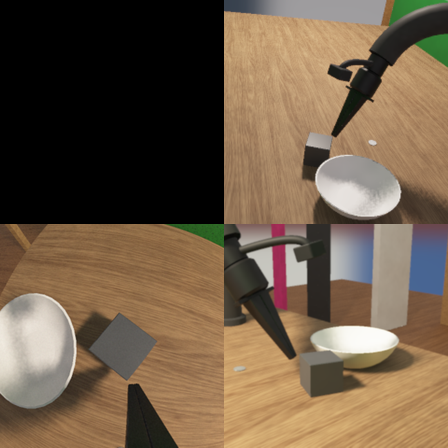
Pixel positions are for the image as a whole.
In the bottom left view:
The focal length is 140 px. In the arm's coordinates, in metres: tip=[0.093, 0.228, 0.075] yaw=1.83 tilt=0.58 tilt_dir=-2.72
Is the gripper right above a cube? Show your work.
Cube: pixel (123, 346)
Spot straight below the gripper: (129, 380)
Error right in the picture: about -0.011 m
Error up in the picture: about 0.046 m
Picture right, in the arm's axes = (cos(yaw), sin(yaw)) = (cos(1.83), sin(1.83)) = (-0.256, 0.967)
Picture up, in the arm's axes = (-sin(yaw), cos(yaw)) = (-0.967, -0.256)
Move = error right * picture right + error up * picture up = -0.011 * (-0.256, 0.967) + 0.046 * (-0.967, -0.256) = (-0.042, -0.022) m
Goal = tip + move = (0.093, 0.228) + (-0.042, -0.022) = (0.051, 0.206) m
Distance to move = sqrt((-0.042)^2 + (-0.022)^2) = 0.047 m
Lined up (within 0.02 m)? 0.047 >= 0.02, so no
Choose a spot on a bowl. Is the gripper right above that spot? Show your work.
Bowl: pixel (31, 350)
Spot straight below the gripper: (129, 380)
Error right in the picture: about -0.166 m
Error up in the picture: about 0.045 m
Picture right, in the arm's axes = (cos(yaw), sin(yaw)) = (cos(1.83), sin(1.83)) = (-0.256, 0.967)
Picture up, in the arm's axes = (-sin(yaw), cos(yaw)) = (-0.967, -0.256)
Move = error right * picture right + error up * picture up = -0.166 * (-0.256, 0.967) + 0.045 * (-0.967, -0.256) = (-0.001, -0.172) m
Goal = tip + move = (0.093, 0.228) + (-0.001, -0.172) = (0.092, 0.056) m
Distance to move = sqrt((-0.001)^2 + (-0.172)^2) = 0.172 m
Lined up (within 0.02 m)? 0.172 >= 0.02, so no
